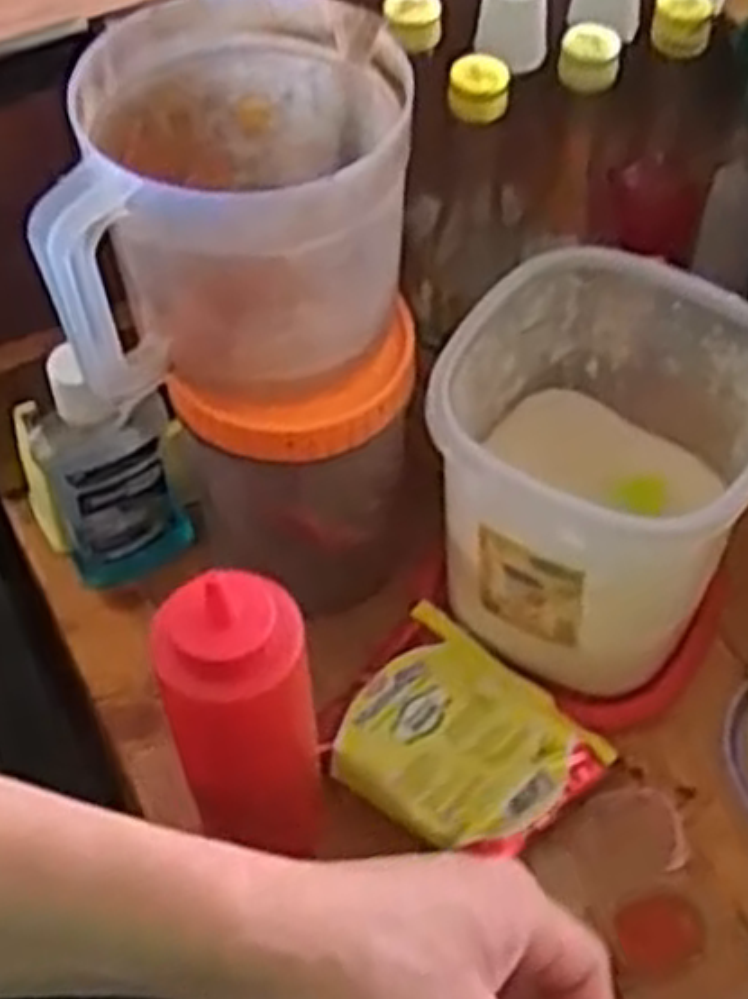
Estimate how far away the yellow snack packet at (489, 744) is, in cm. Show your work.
Edges: (367, 679), (554, 824)
True size ≈ 12.8 cm
Size in the image = √((554 − 367)² + (824 − 679)²) = 237 px
Focal length ≈ 1310 px
Depth = focal length × true size ÷ size in the image = 1310 × 12.8 ÷ 237 = 70.8 cm
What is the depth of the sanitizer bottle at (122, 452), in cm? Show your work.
Edges: (63, 344), (122, 589)
True size ≈ 13.9 cm
Size in the image = √((122 − 63)² + (589 − 344)²) = 252 px
Depth = focal length × true size ÷ size in the image = 1310 × 13.9 ÷ 252 = 72.3 cm
